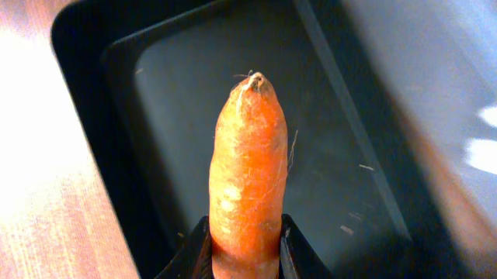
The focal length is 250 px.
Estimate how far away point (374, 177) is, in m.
0.196
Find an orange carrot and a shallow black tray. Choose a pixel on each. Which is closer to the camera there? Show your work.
Orange carrot: pixel (247, 177), depth ≈ 7.3 cm
Shallow black tray: pixel (151, 60), depth ≈ 20.3 cm
Compare the depths: 7.3 < 20.3
Closer to the camera: orange carrot
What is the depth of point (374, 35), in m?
0.203
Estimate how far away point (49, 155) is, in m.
0.199
